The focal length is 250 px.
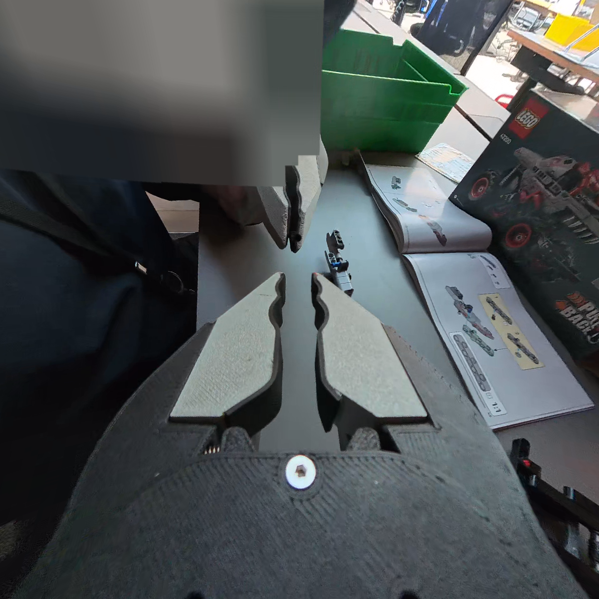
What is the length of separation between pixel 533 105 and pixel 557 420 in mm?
324

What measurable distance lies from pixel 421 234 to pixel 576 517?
267mm

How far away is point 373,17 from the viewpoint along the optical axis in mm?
1062

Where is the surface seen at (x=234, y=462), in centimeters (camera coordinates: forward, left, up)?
(5.1, 1.3, -3.3)

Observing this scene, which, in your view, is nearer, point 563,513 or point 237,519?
point 237,519

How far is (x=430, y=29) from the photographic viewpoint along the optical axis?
1.331 metres

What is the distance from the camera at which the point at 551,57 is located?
1.414m

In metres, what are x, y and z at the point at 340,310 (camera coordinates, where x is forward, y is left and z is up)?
(0.103, -0.017, -0.004)

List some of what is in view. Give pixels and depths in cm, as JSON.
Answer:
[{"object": "open instruction booklet", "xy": [486, 324], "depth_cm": 27.1}, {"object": "dark set box", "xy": [544, 210], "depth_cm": 27.4}, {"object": "green plastic bin", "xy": [382, 107], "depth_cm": 36.9}]

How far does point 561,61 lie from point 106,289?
235.7cm

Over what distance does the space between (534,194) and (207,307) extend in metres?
0.373

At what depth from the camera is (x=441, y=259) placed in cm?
30.6

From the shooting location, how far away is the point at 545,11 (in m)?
3.369

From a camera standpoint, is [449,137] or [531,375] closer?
[531,375]

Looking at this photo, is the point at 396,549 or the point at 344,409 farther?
the point at 344,409

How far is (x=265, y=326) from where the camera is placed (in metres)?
0.094

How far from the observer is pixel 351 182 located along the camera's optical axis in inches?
14.88

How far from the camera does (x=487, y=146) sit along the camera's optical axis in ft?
1.058
